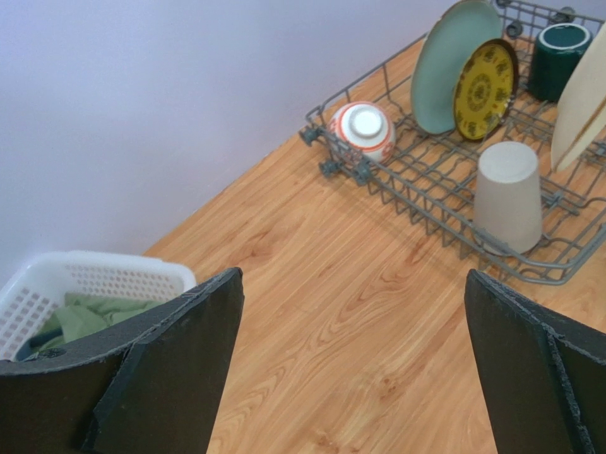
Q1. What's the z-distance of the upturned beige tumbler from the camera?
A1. 43.5 centimetres

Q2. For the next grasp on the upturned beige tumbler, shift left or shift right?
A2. Right

